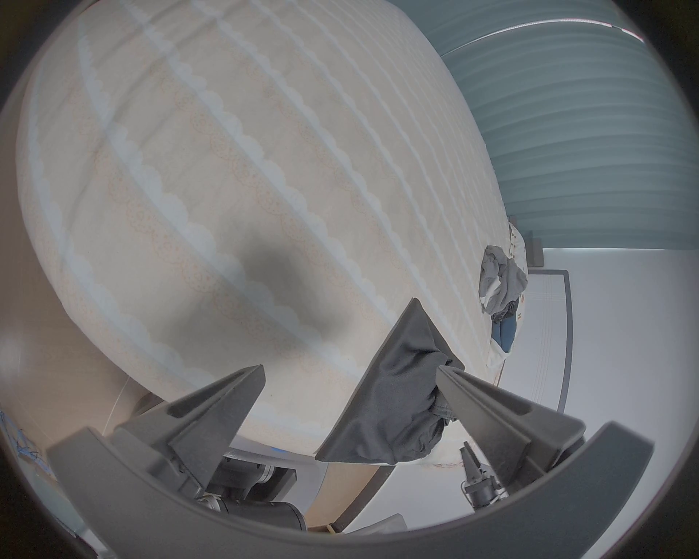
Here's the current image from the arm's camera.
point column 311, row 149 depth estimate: 156 millimeters
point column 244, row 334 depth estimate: 125 millimeters
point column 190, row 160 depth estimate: 94 millimeters
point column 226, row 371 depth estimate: 115 millimeters
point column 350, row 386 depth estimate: 189 millimeters
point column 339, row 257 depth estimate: 179 millimeters
